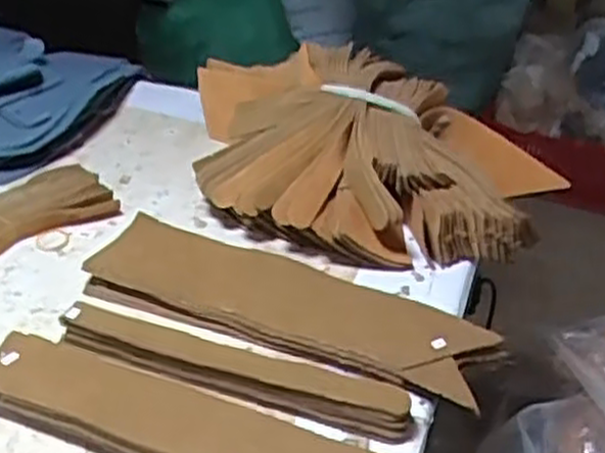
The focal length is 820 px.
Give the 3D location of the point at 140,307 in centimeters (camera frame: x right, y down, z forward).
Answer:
(-9.5, 4.8, 48.5)

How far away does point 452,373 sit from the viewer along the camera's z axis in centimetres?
43.6

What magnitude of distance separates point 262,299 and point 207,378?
0.199 feet

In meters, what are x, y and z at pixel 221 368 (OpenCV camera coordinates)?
(-0.042, 0.074, 0.427)

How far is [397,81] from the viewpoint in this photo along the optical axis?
60.3 centimetres

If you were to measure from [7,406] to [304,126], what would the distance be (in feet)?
0.814

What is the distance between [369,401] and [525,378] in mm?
333

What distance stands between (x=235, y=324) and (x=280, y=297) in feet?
0.100

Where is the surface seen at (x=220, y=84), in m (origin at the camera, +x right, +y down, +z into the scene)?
(-0.066, -0.115, 0.661)

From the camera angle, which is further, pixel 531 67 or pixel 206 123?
pixel 531 67

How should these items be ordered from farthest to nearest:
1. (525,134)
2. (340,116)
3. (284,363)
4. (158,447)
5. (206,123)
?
(525,134), (206,123), (340,116), (284,363), (158,447)

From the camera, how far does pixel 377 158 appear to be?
1.673ft

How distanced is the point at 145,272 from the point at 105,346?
0.060 meters

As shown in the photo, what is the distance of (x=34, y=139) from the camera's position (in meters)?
0.578

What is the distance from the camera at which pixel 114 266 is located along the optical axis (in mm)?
487

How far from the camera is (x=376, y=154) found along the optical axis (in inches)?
20.21

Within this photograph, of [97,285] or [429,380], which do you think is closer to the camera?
[429,380]

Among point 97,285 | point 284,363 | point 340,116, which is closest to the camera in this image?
point 284,363

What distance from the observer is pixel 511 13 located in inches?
83.43

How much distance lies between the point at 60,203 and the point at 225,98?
0.555ft

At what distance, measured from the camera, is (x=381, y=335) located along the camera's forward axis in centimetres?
44.8

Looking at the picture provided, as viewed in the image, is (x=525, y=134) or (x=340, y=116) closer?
(x=340, y=116)

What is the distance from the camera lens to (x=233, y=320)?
462mm
